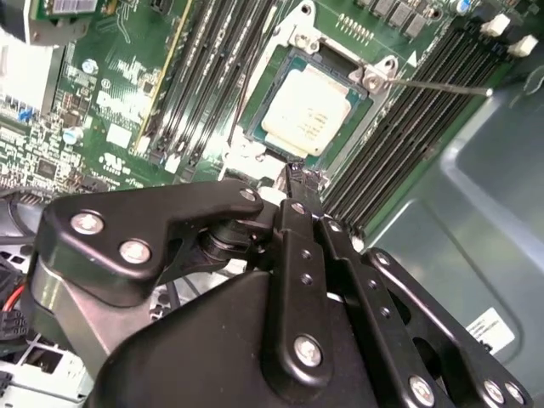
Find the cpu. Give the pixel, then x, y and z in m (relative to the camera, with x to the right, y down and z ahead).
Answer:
(310, 111), at (0.023, -0.052, 0.195)

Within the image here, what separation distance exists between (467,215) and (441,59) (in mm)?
88

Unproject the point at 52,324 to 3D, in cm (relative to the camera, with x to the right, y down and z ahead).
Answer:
(-4.9, 2.7, 7.4)

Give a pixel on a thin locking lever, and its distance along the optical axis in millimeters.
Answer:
[442,85], 147 millimeters

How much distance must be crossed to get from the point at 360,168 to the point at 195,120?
0.11 m

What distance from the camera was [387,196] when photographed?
231 mm

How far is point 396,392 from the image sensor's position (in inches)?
2.55

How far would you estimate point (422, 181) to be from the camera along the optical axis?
0.22 metres

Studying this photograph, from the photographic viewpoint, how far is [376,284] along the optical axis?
9.9 cm

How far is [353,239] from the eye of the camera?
0.23 metres

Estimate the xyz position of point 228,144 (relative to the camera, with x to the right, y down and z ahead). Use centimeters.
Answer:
(-2.6, -3.5, 21.0)

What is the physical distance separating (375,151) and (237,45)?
106 millimetres

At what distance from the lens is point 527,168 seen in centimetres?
16.3

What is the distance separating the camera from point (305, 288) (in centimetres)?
8.1

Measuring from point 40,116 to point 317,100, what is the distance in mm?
166

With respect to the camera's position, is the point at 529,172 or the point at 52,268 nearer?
the point at 52,268

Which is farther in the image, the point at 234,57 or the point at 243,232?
the point at 234,57

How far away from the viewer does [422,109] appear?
201mm

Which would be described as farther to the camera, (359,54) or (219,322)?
(359,54)
